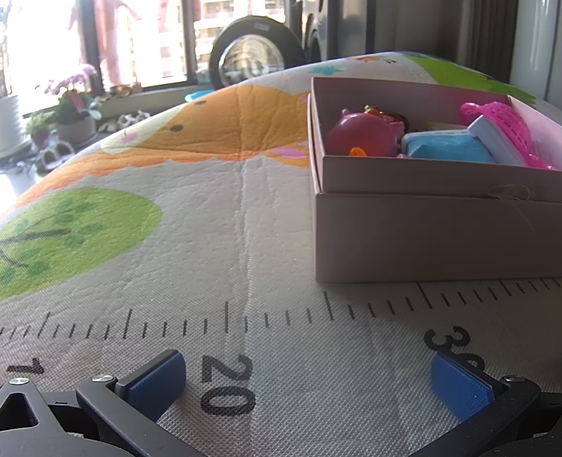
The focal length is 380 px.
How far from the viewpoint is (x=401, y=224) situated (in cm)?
17.2

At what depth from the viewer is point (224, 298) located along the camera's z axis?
188mm

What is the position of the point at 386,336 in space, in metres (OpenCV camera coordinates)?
(0.047, 0.048, 0.162)

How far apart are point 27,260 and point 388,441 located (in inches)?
9.63

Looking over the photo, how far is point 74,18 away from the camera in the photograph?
6.673 ft

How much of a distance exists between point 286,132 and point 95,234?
8.37 inches

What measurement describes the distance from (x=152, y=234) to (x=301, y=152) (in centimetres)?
16.0

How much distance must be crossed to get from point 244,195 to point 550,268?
211 millimetres

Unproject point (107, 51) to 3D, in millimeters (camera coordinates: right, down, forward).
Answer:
(-1204, -1235, 2262)

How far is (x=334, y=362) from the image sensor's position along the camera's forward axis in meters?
0.152

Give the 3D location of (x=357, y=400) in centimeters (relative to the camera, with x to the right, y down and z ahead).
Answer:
(2.9, 6.6, 13.6)

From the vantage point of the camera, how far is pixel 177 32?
7.384ft

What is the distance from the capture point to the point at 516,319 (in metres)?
0.163

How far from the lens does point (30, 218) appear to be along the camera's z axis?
0.273 m

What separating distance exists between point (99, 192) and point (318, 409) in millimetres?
255

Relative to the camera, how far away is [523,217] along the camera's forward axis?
16.6 cm

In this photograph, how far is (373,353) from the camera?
155 mm

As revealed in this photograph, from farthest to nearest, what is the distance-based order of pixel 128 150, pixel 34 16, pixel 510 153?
pixel 34 16
pixel 128 150
pixel 510 153

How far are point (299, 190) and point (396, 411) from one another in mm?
184

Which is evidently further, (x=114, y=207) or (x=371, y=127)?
(x=114, y=207)

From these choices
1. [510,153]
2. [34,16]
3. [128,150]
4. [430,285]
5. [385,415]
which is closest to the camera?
[385,415]

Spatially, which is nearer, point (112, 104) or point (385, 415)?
point (385, 415)

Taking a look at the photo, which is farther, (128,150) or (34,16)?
(34,16)
